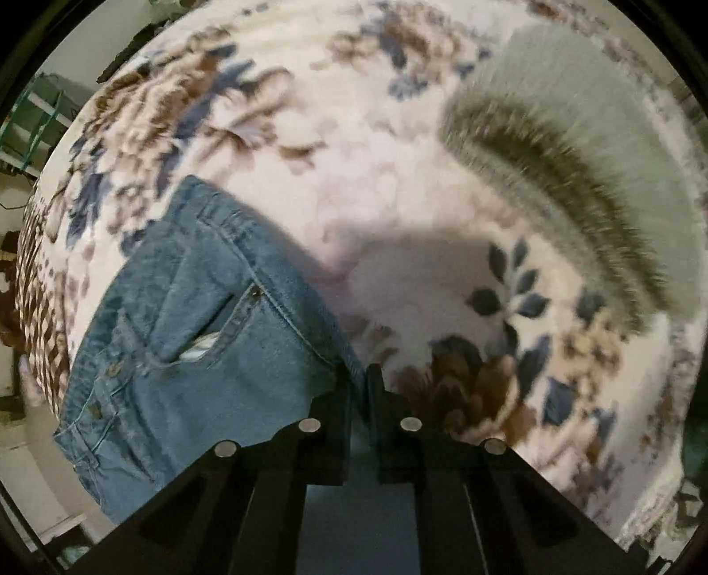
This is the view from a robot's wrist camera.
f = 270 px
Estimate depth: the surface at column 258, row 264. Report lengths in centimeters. 17.4
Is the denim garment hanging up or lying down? Lying down.
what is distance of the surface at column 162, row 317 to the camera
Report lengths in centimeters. 18.1
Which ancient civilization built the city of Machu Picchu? The Inca built Machu Picchu.
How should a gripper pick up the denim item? Pinch a fabric edge and lift gently.
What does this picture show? A black two-fingered gripper is at the edge of a blue denim garment lying on a floral-patterned fabric, with a fuzzy grey-green item nearby.
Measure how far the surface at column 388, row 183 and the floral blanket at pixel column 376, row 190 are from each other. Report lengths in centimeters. 1.1
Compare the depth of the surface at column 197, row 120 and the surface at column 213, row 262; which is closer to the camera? surface at column 213, row 262
